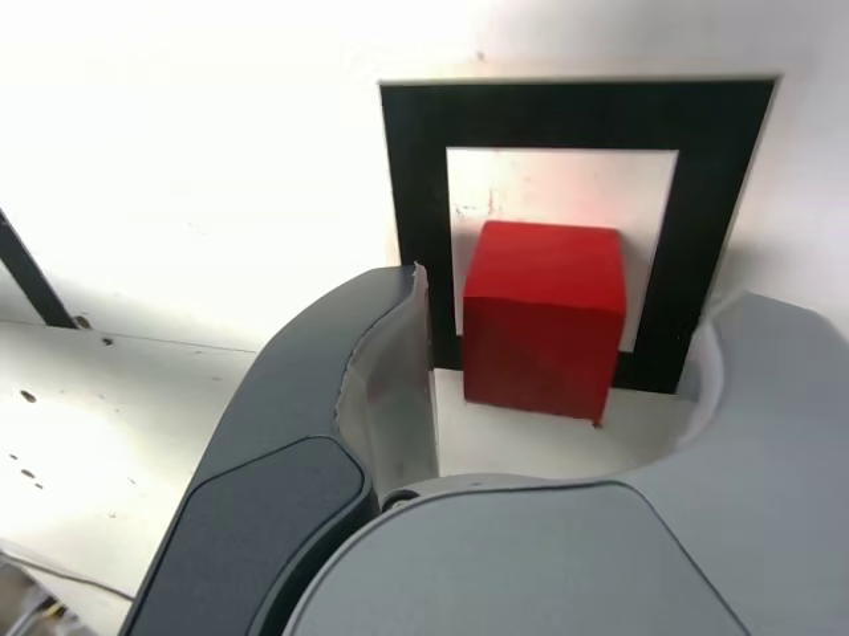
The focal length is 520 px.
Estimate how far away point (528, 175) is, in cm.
14.6
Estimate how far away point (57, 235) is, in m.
0.212
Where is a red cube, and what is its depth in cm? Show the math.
Position in the image: (544, 297)
Edge pixels: (463, 300), (621, 330)
Apparent span = sqrt((621 - 463)**2 + (330 - 300)**2) = 161 px
Physical span ~ 3.8 cm
Depth = focal length * physical span / apparent span = 520 * 3.8 / 161 = 12.3 cm
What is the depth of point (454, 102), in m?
0.139
